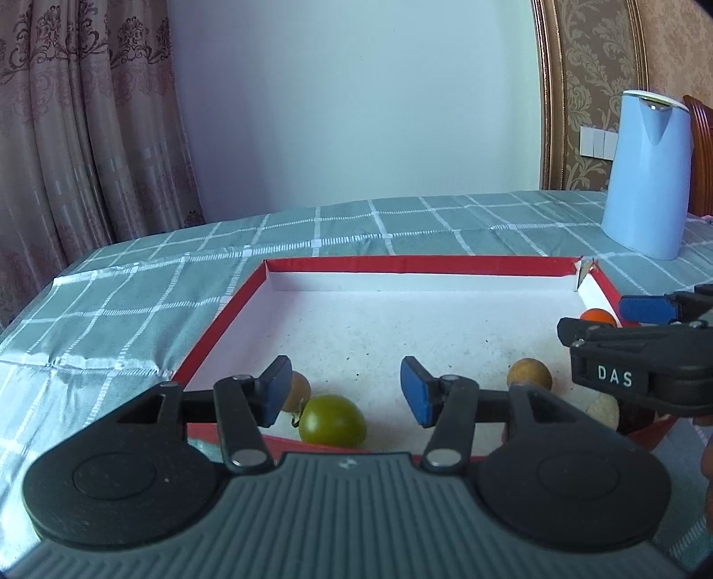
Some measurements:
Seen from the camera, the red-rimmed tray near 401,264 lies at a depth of 0.299 meters.
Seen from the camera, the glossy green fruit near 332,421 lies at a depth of 0.156 meters.
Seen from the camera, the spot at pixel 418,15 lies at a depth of 0.749 meters.
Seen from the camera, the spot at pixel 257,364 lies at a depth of 0.241 meters.
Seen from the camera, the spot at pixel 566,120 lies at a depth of 0.719 meters.
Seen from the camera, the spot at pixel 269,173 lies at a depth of 1.111 meters.
